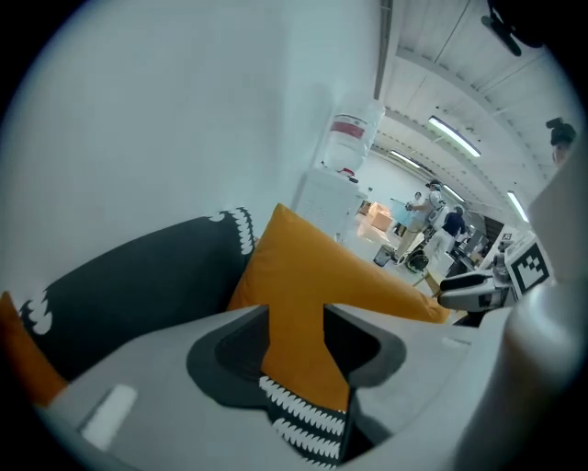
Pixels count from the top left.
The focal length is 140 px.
### Guess how far the spot at (329, 190) is from the lens.
(A) 1.373 m
(B) 0.716 m
(C) 2.635 m
B

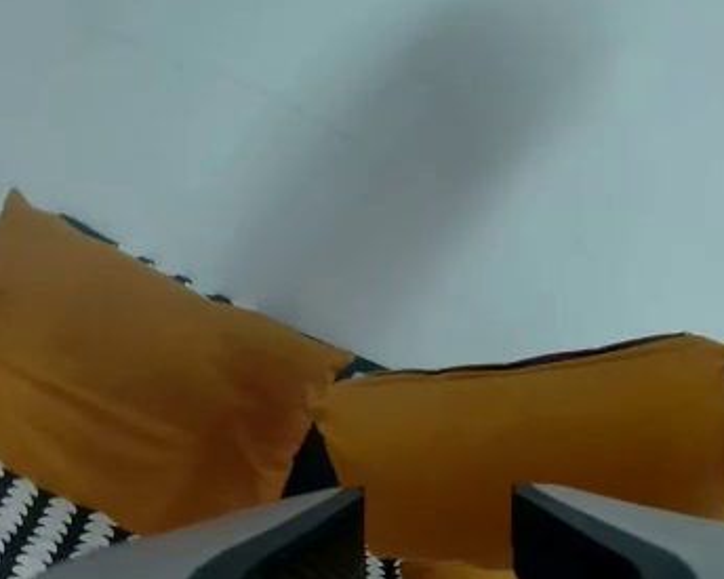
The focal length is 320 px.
### Guess how far the spot at (558, 302) is from the lens.
(A) 0.989 m
(B) 0.489 m
(C) 0.241 m
(D) 2.002 m
B

